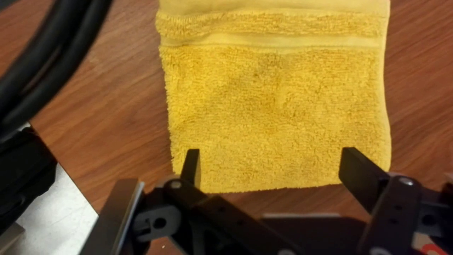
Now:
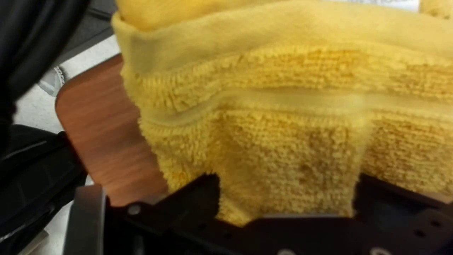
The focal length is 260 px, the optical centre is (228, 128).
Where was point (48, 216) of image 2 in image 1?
[20, 207]
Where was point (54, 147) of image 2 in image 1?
[19, 142]
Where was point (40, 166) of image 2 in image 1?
[7, 160]
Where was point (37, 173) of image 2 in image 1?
[4, 166]
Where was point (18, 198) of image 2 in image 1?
out of view
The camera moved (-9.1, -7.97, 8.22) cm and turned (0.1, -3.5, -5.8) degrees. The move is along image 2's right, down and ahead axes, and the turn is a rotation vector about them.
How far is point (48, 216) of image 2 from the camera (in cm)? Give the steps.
Match in image 1: (20, 207)
Lens distortion: small
Without the rotation = (20, 207) rotated by (-0.1, 3.5, 5.8) degrees = (38, 184)
Parallax in y = 184 - 216 = -32 px
Pixels from centre = 184 - 128 = 56 px
Depth = (focal length · move down - pixels from centre · move ahead) / parallax = (260 · (-7.97) - 56 · 8.22) / (-32) = (-2072.2 - 460.32) / (-32) = -2532.52 / (-32) = 79.1 cm
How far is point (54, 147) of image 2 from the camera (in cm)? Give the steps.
Match in image 1: (19, 142)
Lens distortion: small
Without the rotation = (19, 142) rotated by (-0.1, 3.5, 5.8) degrees = (44, 122)
Parallax in y = 122 - 147 = -25 px
Pixels from centre = 122 - 128 = -6 px
Depth = (focal length · move down - pixels from centre · move ahead) / parallax = (260 · (-7.97) - (-6) · 8.22) / (-25) = (-2072.2 - (-49.32)) / (-25) = -2022.88 / (-25) = 80.9 cm
